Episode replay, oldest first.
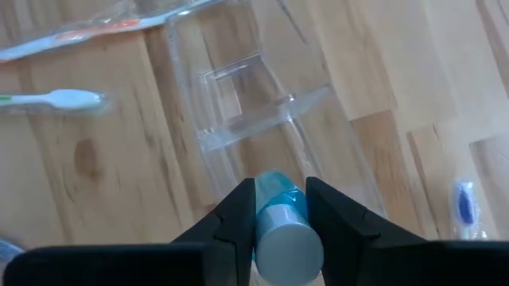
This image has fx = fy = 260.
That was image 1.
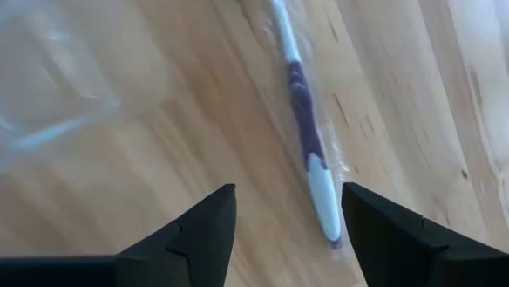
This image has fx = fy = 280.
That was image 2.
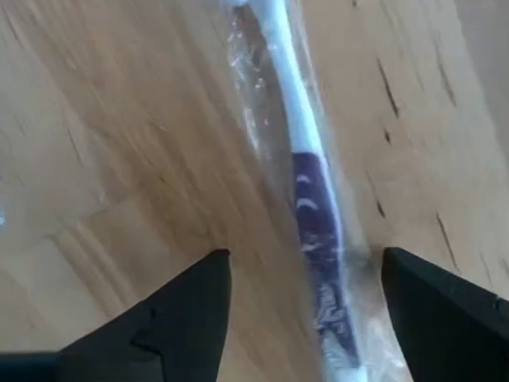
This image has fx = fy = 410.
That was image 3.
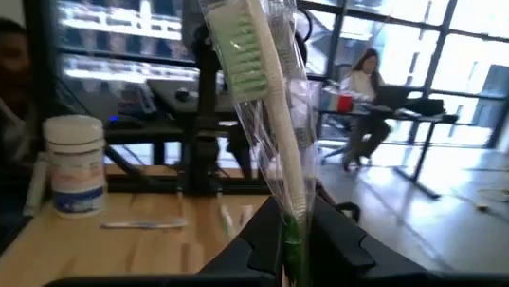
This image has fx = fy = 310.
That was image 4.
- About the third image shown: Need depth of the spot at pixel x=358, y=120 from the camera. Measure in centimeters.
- ~9.3 cm
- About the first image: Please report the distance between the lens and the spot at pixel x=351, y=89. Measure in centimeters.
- ~20.3 cm
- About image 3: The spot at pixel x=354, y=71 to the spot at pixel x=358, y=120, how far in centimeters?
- ~1.1 cm
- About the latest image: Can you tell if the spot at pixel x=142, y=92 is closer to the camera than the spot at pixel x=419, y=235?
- Yes
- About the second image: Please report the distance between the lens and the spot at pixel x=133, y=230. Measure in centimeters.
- ~16.1 cm
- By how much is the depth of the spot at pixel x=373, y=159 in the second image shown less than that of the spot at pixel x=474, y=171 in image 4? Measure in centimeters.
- 368.1 cm
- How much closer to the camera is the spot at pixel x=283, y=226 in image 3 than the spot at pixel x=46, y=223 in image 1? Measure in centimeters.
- 8.5 cm
